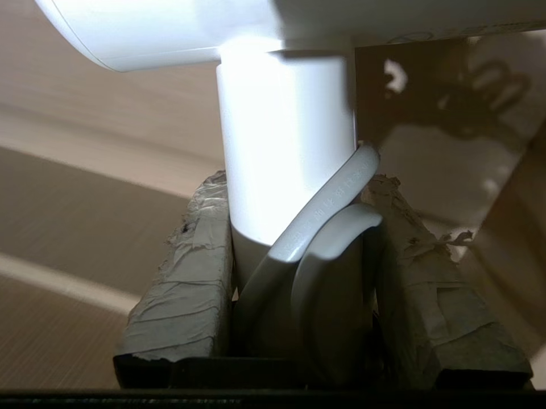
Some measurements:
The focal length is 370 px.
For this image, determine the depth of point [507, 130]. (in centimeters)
22.6
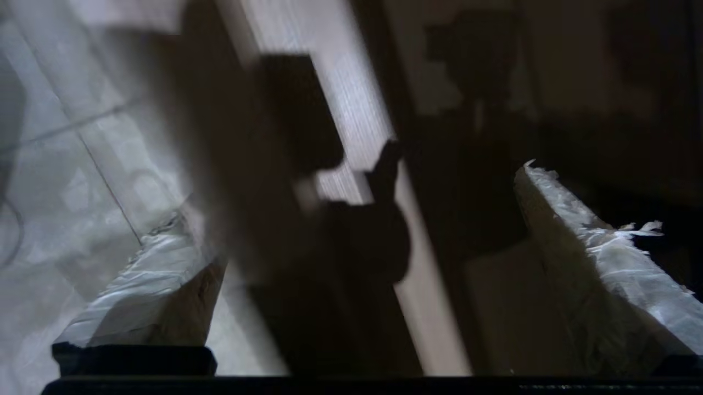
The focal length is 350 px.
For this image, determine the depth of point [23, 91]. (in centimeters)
44.5
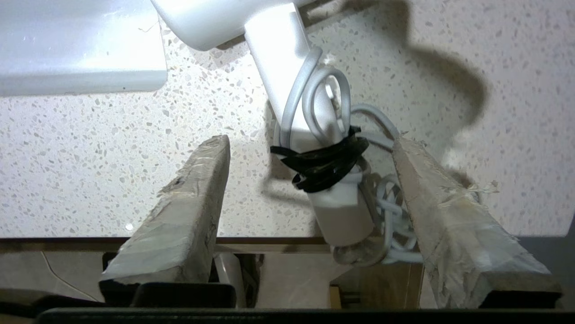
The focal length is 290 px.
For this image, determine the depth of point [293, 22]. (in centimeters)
15.4
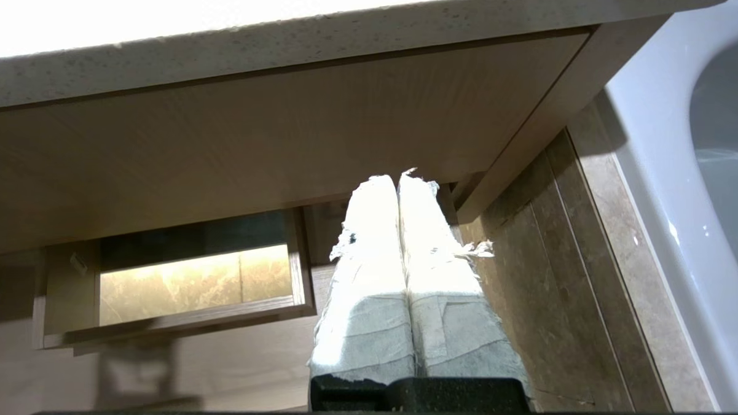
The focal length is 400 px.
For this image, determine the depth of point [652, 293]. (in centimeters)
44.3
